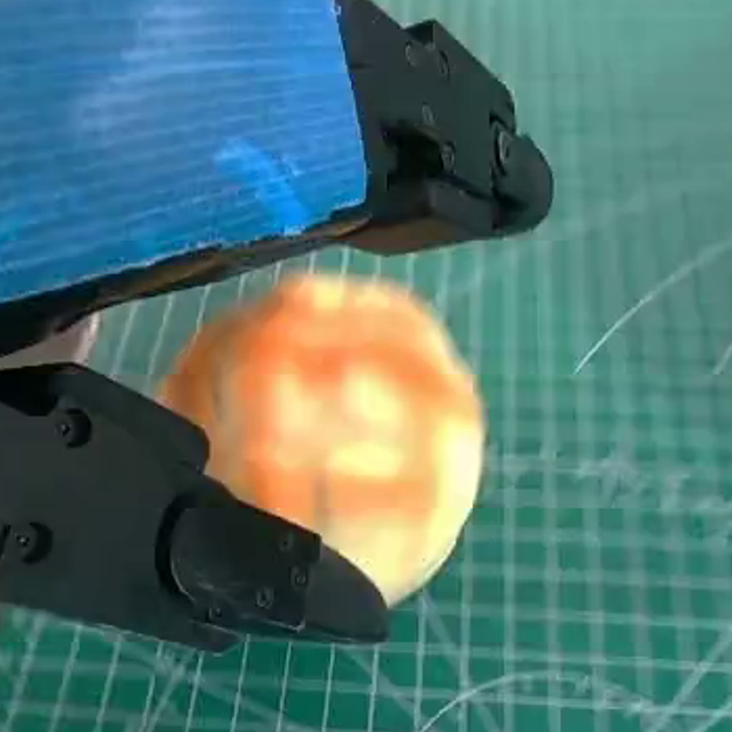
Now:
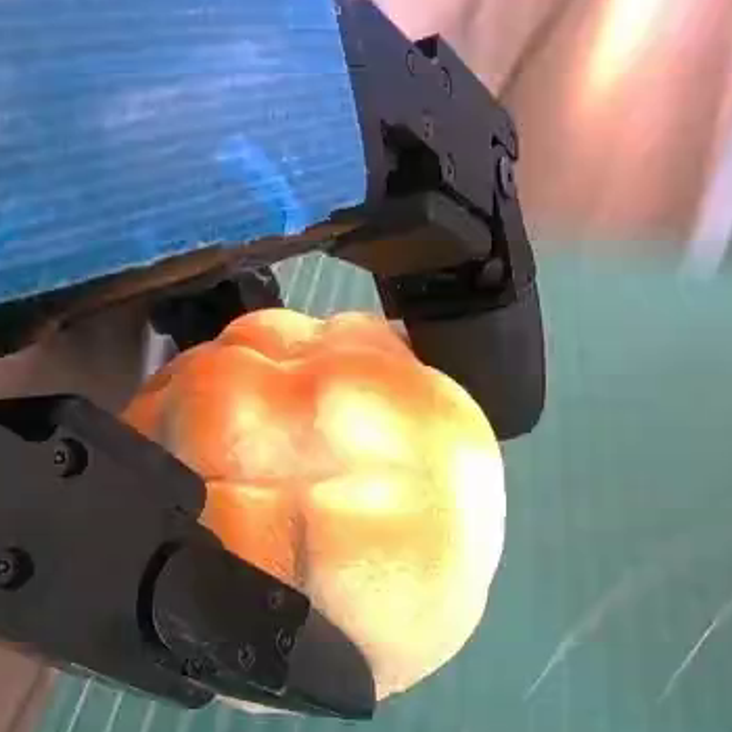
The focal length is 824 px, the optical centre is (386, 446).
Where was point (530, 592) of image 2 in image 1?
[577, 294]
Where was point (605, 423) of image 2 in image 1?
[660, 115]
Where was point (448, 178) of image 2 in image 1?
on the gripper
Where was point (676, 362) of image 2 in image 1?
out of view
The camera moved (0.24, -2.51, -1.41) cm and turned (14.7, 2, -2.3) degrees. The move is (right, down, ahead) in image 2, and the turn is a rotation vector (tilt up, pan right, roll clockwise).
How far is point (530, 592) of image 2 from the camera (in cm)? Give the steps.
Same point in image 1: (577, 294)
Lens distortion: small
Corrected for the turn = (577, 294) rotated by (-14.7, -2, 2.3) degrees = (546, 515)
Shift in y = 515 - 592 = -77 px
Pixels from centre = 515 - 446 = 69 px
Depth = (focal length × move down - pixels from centre × move ahead) / shift = (824 × (-2.51) - 69 × (-1.41)) / (-77) = (-2068.24 - (-97.29)) / (-77) = -1970.95 / (-77) = 25.6 cm
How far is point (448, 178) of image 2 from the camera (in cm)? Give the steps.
Same point in image 1: it moves with the camera, so can't triangulate
Depth by eye ≈ 11.0 cm
